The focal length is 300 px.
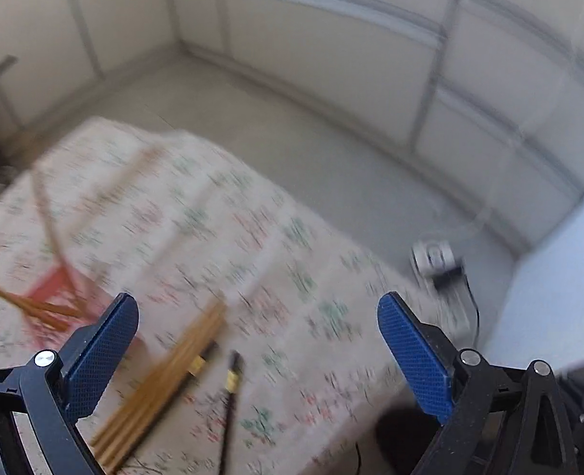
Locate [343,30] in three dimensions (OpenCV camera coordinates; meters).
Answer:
(0.138, -0.490, 0.578)

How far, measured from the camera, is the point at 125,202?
36.8cm

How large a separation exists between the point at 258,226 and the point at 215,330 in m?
0.13

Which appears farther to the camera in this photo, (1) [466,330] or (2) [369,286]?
(1) [466,330]

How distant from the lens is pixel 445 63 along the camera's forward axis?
0.47 meters

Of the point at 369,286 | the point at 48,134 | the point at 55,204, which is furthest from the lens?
the point at 48,134

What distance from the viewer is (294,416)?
0.805 feet

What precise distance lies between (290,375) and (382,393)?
0.10 metres

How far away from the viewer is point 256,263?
0.33m

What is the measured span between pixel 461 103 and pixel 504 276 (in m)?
0.44

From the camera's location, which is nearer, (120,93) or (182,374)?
(182,374)

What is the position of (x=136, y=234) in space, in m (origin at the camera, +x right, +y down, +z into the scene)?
(-0.198, -0.001, 0.340)

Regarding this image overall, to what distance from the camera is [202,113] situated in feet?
2.94

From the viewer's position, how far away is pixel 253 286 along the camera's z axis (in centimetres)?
31.5

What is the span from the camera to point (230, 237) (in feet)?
1.13

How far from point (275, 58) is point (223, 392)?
0.90 m

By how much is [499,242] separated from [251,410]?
2.455ft

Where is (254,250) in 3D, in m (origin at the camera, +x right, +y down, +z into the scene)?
(-0.043, 0.015, 0.337)

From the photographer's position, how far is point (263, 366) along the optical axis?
10.68 inches

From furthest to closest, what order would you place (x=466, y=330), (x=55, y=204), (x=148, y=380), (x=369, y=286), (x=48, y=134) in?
(x=48, y=134) > (x=466, y=330) > (x=55, y=204) > (x=369, y=286) > (x=148, y=380)

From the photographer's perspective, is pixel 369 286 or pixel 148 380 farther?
pixel 369 286

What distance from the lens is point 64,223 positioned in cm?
33.6

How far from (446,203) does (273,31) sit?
697 millimetres
